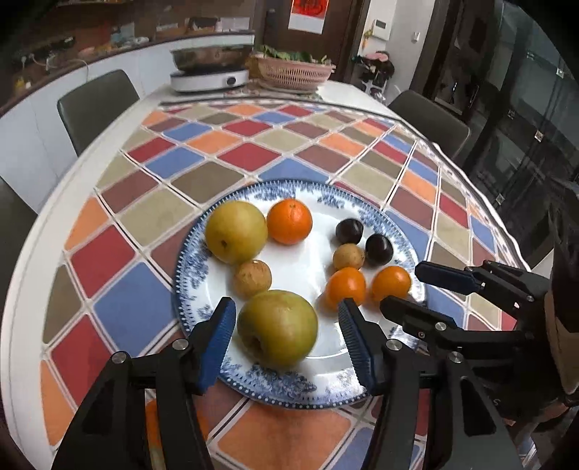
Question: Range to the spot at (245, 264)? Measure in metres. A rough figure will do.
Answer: 0.16 m

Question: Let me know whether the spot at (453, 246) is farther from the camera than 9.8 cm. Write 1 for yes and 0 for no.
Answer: 1

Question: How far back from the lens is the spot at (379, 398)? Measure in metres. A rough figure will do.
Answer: 0.13 m

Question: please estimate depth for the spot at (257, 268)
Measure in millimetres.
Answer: 153 mm

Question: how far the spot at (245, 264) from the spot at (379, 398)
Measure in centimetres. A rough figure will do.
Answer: 14 cm

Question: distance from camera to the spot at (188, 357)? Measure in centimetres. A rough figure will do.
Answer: 7 cm

